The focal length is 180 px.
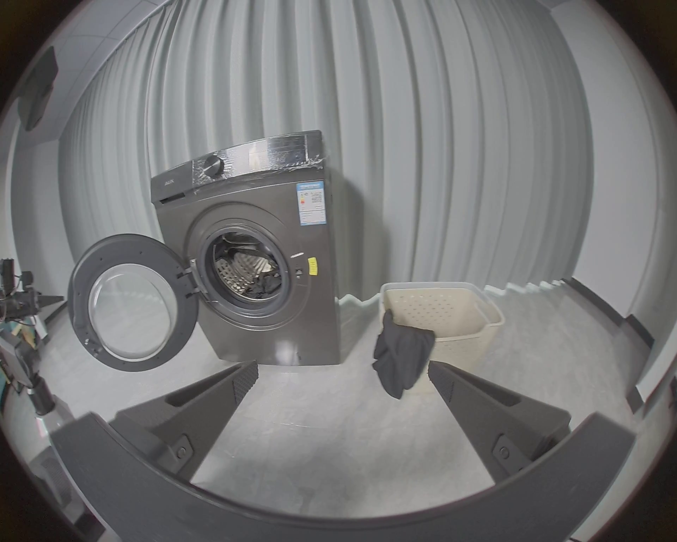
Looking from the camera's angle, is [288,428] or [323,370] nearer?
[288,428]

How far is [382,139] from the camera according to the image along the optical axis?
2.546 feet

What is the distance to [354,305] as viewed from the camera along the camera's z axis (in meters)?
1.119

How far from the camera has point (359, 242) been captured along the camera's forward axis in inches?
39.19

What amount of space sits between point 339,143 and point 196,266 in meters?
0.825

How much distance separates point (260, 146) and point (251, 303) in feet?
1.745

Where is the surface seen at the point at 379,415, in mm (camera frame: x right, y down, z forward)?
(135, 484, 505)

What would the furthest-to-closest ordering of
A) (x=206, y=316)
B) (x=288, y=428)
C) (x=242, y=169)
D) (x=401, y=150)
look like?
1. (x=401, y=150)
2. (x=206, y=316)
3. (x=288, y=428)
4. (x=242, y=169)

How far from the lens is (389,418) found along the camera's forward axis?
0.493 meters

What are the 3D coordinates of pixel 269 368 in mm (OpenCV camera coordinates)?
(-299, 424, 704)

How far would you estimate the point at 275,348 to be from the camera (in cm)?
67.4

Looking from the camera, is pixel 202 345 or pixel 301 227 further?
pixel 202 345

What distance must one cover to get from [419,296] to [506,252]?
0.867 metres

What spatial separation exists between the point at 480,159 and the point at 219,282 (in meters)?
1.364

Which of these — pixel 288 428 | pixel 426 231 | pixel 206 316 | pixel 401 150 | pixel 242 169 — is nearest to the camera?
pixel 242 169

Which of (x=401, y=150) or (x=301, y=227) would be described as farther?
(x=401, y=150)

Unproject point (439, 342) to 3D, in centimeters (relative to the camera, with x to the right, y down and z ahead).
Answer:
(27.0, 19.3, 43.4)

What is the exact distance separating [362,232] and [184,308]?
87.1 centimetres

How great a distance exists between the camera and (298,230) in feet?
1.566

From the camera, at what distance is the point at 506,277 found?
1.010 meters

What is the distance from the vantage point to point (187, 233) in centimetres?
47.6

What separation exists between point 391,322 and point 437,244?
70.9 cm

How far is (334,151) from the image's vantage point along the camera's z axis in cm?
81.3
